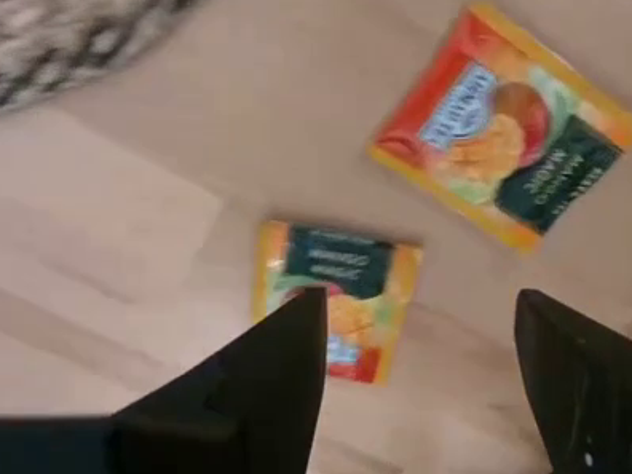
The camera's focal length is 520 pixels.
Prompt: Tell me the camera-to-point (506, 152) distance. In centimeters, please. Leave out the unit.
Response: 17.1

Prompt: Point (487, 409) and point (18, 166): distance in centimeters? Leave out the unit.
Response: 21.9

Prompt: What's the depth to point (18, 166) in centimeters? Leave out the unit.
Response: 21.4

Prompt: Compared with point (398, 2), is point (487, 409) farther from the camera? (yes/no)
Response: yes

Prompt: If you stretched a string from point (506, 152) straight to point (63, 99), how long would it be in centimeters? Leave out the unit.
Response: 15.9

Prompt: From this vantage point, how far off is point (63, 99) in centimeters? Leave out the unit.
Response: 19.6

